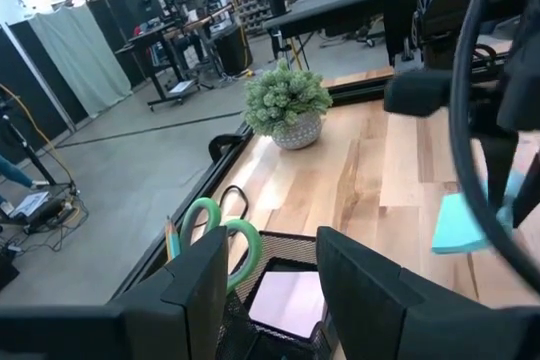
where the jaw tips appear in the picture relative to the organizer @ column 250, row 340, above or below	Above.
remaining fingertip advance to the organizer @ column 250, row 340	11.4 centimetres.
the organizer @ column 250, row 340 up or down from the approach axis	Down.
